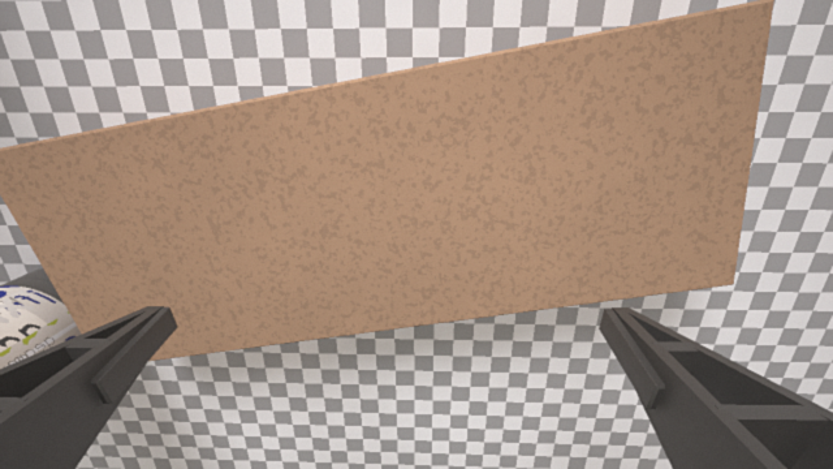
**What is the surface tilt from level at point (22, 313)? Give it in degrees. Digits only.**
90

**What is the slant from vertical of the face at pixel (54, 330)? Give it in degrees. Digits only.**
0

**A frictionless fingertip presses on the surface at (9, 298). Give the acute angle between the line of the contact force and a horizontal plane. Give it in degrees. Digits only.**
0

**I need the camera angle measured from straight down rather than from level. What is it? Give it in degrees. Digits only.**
21

